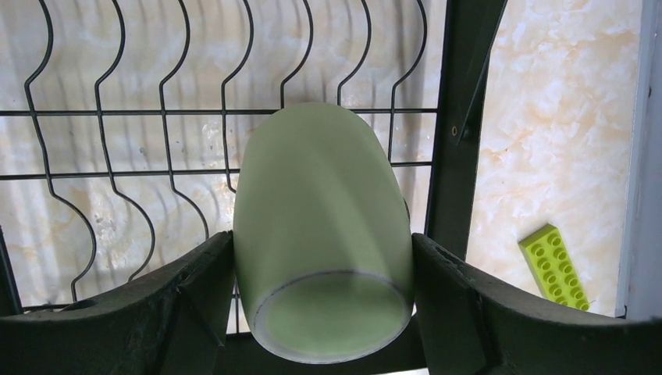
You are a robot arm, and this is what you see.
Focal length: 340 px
the pale green mug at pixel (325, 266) lateral displacement from the gripper axis ... right by 0.2 cm
